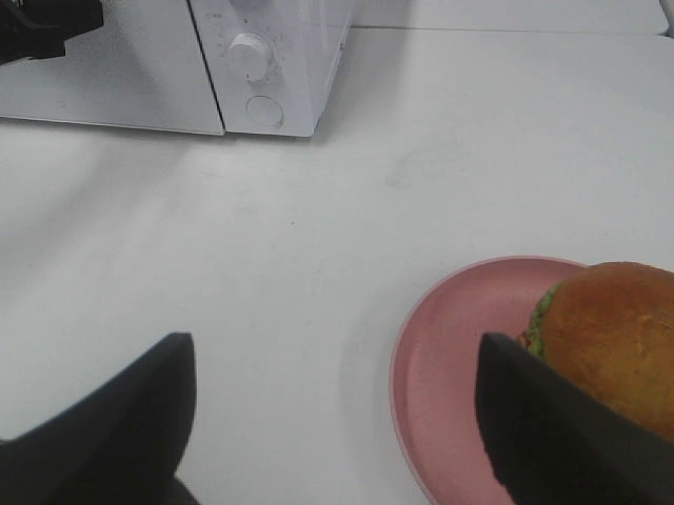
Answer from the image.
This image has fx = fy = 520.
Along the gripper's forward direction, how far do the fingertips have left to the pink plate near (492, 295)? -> The remaining forward travel before the fingers are even with the pink plate near (492, 295) is 9 in.
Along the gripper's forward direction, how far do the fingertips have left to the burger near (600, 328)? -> The remaining forward travel before the fingers are even with the burger near (600, 328) is 5 in.
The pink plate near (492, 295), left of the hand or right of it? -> For alignment with the pink plate near (492, 295), the direction of travel is right.
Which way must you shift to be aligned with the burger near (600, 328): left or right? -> Horizontally, the burger near (600, 328) is offset from the gripper to the right.
